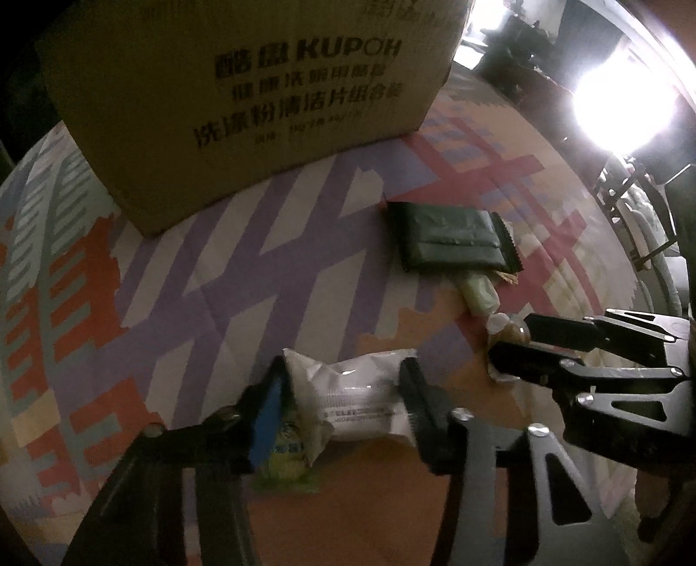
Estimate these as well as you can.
- From the small green snack at column 282, row 462, how far is the white packet at column 362, row 399? A rough figure will do.
- ~5 cm
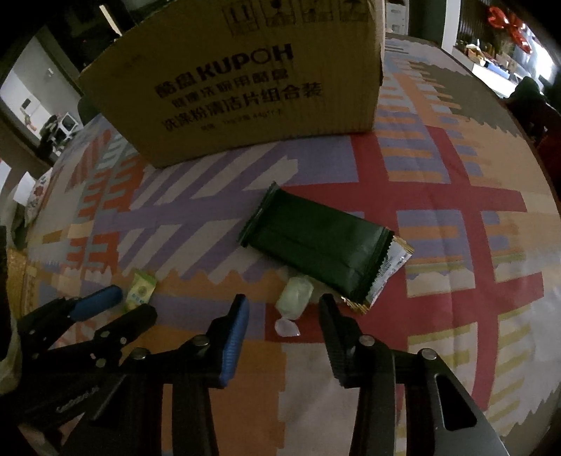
- From the spot at column 376, row 212, how far is the small pale wrapped candy at column 293, row 296? A rough figure will do.
- ~8 cm
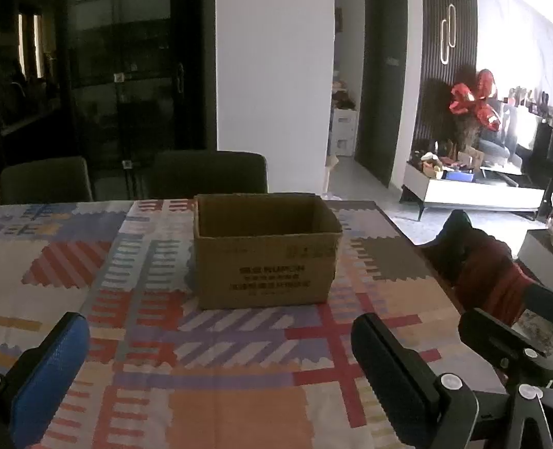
- From the patterned tablecloth at column 173, row 391, how far is the open brown cardboard box at column 265, row 257? A rough figure will do.
- ~24 cm
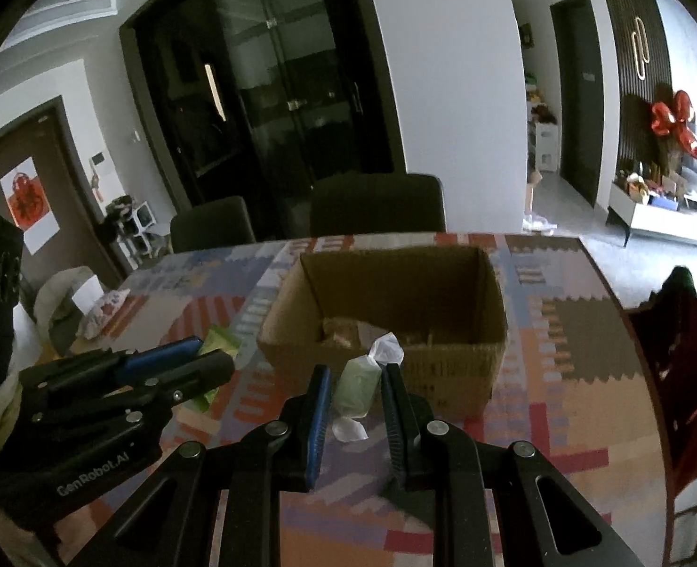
- From the spot at column 280, row 191, how far is the spot at column 487, row 109? A rough figure will do.
- ~122 cm
